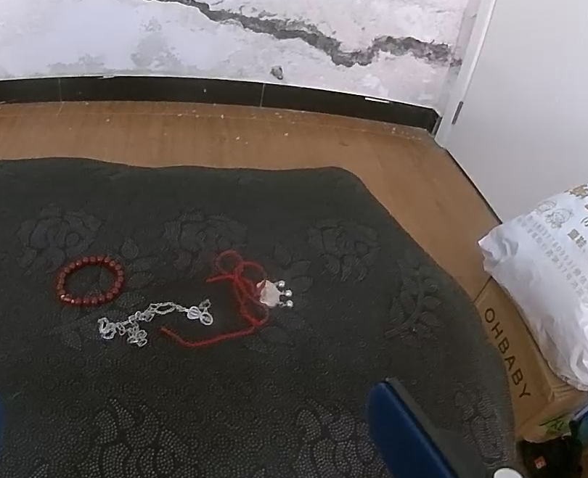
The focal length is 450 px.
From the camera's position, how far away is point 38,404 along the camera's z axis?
292 millimetres

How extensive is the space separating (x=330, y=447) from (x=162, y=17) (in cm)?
152.7

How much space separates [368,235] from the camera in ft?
1.81

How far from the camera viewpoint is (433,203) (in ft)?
5.03

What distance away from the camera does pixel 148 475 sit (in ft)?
0.92

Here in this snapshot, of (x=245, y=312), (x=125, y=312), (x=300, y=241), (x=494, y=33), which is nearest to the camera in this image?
(x=125, y=312)

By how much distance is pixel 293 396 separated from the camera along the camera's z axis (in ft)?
1.19

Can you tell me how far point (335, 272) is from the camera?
1.601 feet

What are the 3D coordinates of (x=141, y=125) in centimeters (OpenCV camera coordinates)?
(-52.5, -41.1, 147.3)

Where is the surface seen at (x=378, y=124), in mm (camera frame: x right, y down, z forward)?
(387, -498, 1897)

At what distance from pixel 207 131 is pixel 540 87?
1210 mm

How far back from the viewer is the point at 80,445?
11.02 inches

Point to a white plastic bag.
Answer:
(576, 283)

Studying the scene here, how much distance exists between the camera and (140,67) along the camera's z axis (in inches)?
59.72

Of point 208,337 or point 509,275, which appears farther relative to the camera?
point 509,275

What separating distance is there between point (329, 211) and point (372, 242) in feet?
0.23

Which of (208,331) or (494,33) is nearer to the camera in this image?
(208,331)

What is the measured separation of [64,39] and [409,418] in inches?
67.04

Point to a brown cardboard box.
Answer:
(507, 347)
